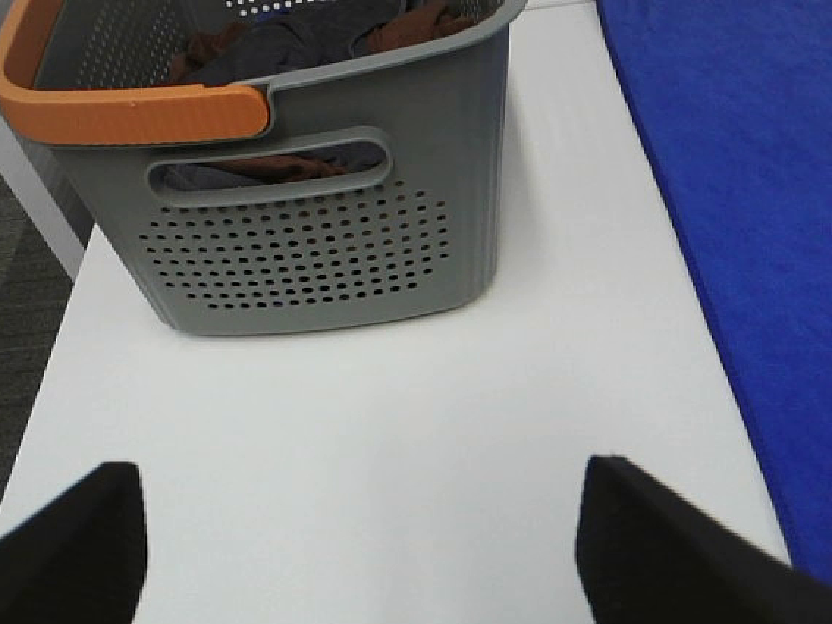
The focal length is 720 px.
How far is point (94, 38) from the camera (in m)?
0.468
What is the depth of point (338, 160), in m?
0.381
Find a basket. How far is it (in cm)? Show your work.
Position in the image: (389, 241)
Edges: (63, 167), (499, 167)
Apparent span = 499 - 63 = 436 px
True span ≈ 22.3 cm
Depth = focal length × true span / apparent span = 720 × 22.3 / 436 = 36.8 cm
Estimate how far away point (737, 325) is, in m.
0.427
